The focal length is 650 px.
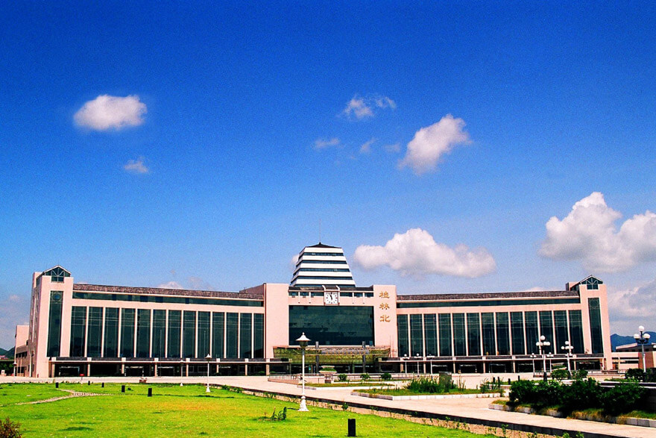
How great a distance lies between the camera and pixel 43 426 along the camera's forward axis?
25.0 m

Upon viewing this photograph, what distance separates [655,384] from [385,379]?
1906 inches

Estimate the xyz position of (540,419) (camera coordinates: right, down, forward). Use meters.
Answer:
(9.00, 8.48, 27.52)

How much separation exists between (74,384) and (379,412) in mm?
41470

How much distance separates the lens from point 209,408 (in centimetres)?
3484

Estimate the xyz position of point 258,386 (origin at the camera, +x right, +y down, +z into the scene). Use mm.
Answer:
(-6708, 16143, 62625)

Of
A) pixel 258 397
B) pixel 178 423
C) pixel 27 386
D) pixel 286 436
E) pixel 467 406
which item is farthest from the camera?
pixel 27 386

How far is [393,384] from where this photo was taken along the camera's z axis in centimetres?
6159

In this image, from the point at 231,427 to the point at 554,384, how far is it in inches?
602

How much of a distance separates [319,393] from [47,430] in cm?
2855

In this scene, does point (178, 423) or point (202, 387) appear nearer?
point (178, 423)

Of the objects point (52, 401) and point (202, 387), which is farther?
point (202, 387)

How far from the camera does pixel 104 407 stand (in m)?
34.7

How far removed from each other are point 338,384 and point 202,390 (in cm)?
1228

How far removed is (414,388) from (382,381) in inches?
887

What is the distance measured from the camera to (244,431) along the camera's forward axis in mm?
24031

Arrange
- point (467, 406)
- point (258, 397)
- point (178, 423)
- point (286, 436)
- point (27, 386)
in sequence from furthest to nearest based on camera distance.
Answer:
point (27, 386), point (258, 397), point (467, 406), point (178, 423), point (286, 436)

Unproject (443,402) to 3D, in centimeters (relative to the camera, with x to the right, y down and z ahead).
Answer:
(717, 1134, 4025)

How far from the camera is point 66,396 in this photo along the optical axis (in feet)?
147

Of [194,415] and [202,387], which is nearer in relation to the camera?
[194,415]

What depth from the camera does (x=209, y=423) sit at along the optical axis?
88.6 ft

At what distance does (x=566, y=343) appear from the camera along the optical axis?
3019 inches

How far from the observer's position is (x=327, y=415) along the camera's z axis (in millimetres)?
32312
